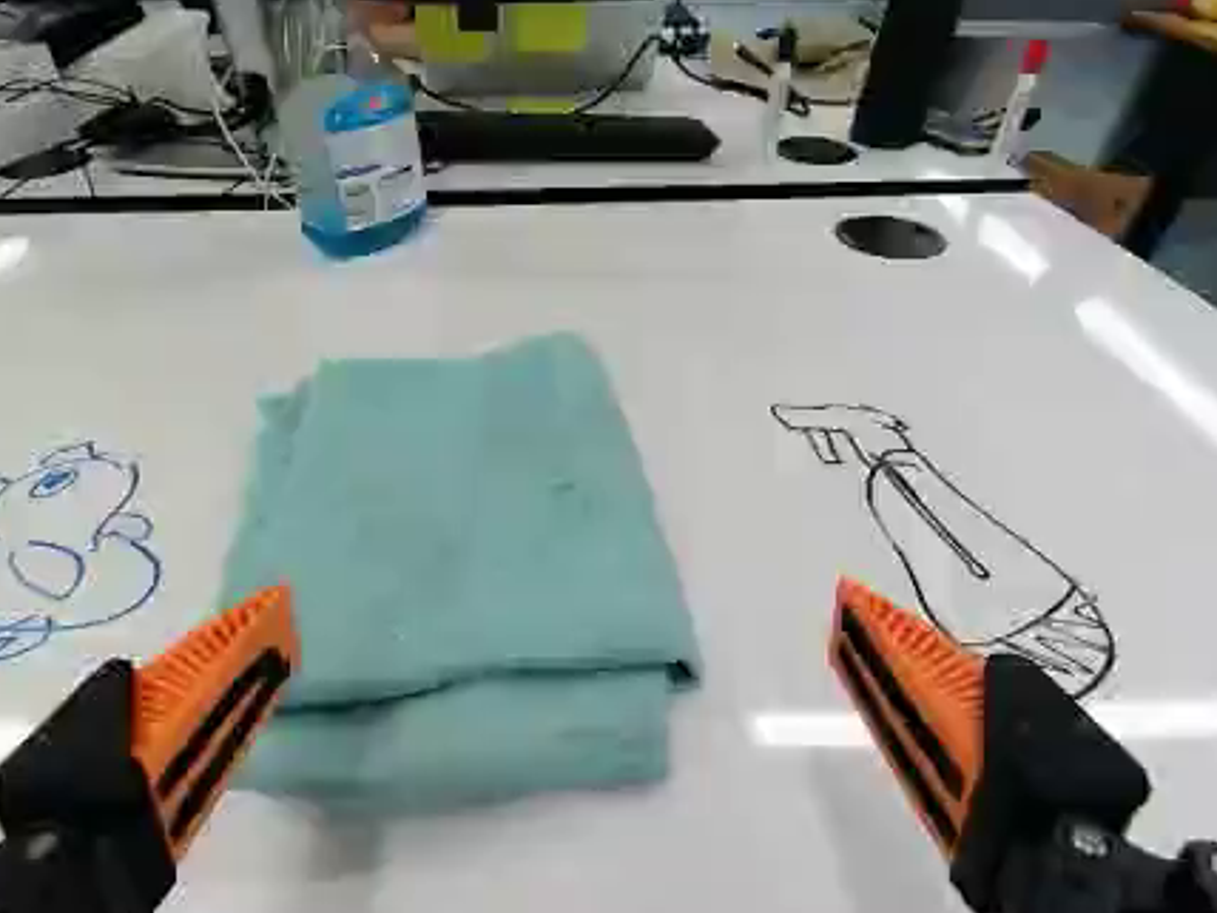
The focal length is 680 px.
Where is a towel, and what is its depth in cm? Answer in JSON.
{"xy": [459, 527], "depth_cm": 30.7}
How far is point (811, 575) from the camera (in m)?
0.302
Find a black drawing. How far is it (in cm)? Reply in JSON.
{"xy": [971, 556], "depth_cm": 30.9}
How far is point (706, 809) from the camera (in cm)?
22.5
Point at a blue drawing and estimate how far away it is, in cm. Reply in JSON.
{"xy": [49, 570], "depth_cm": 30.5}
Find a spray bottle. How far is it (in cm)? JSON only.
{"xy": [365, 69], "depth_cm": 50.2}
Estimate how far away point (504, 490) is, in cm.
32.6
